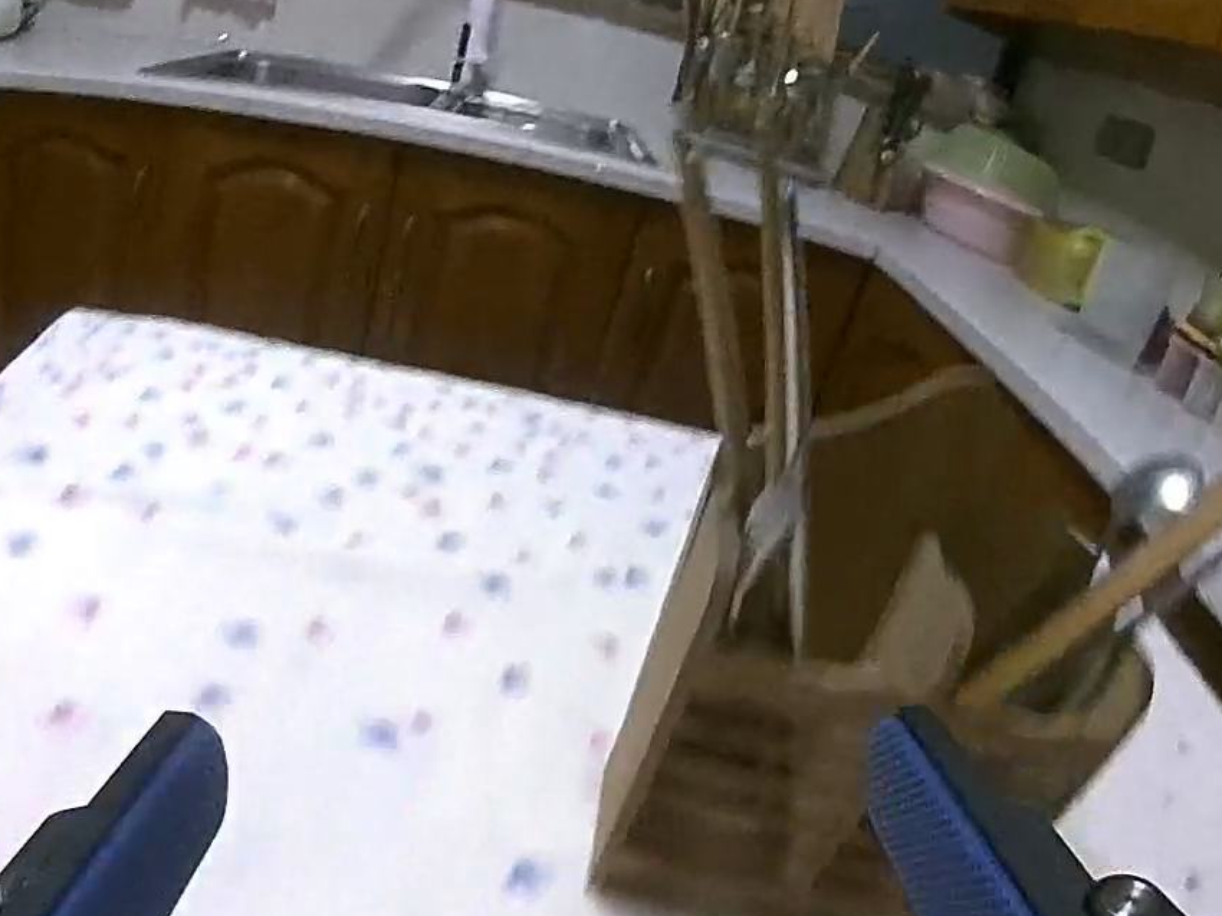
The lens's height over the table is 0.25 m.
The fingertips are 0.16 m off the table.
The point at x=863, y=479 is 0.14 m above the table.
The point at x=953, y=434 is 0.17 m above the table.
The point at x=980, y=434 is 0.17 m above the table.
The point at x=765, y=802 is 0.06 m above the table.
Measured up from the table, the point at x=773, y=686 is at 0.11 m.
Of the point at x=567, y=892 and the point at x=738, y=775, the point at x=567, y=892 is lower.
